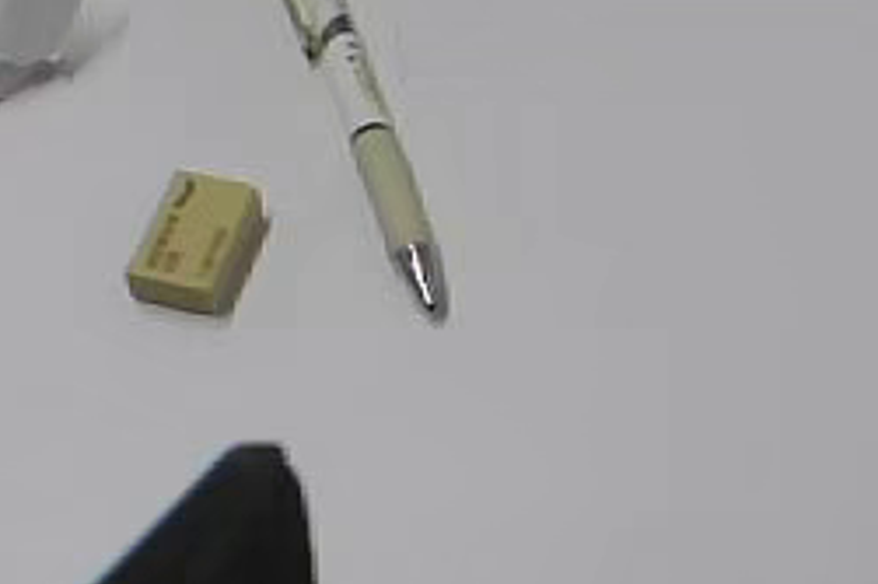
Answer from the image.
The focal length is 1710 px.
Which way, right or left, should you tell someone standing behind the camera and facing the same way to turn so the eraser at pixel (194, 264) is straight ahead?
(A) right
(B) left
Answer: B
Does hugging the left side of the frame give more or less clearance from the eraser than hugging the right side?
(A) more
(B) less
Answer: B
